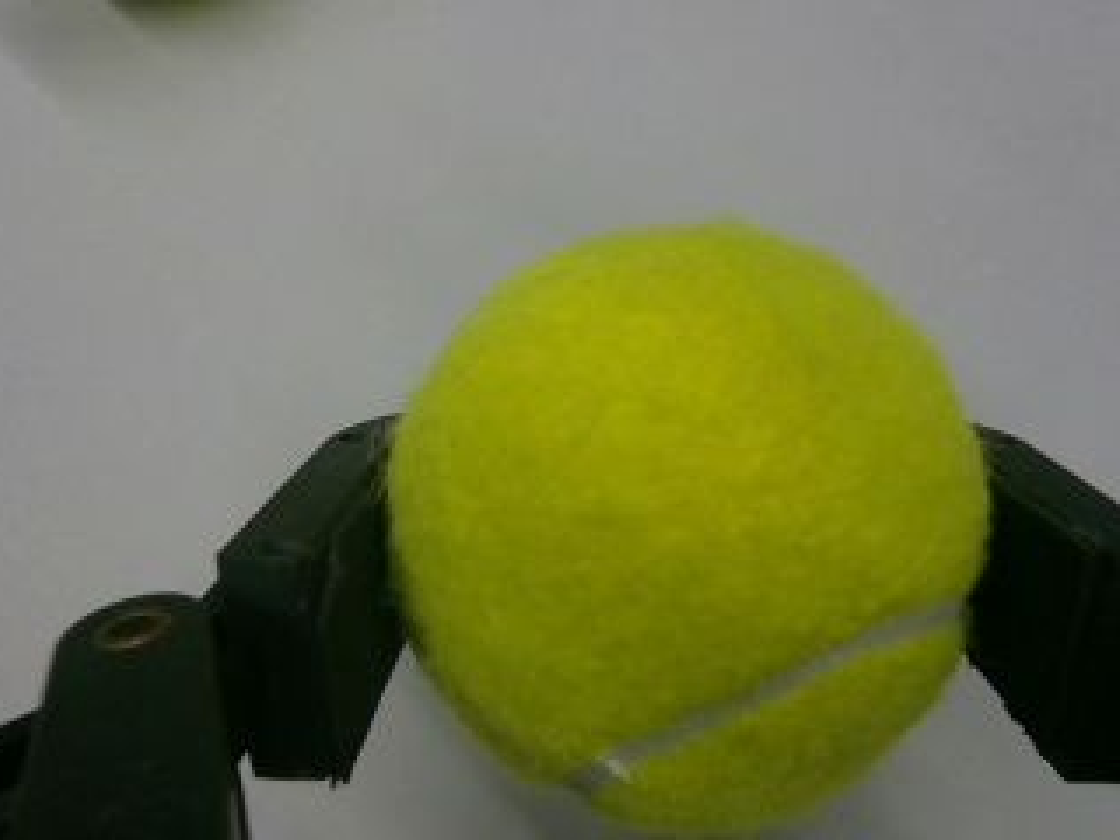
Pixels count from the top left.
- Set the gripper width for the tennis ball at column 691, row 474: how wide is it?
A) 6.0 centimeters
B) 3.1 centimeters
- A)
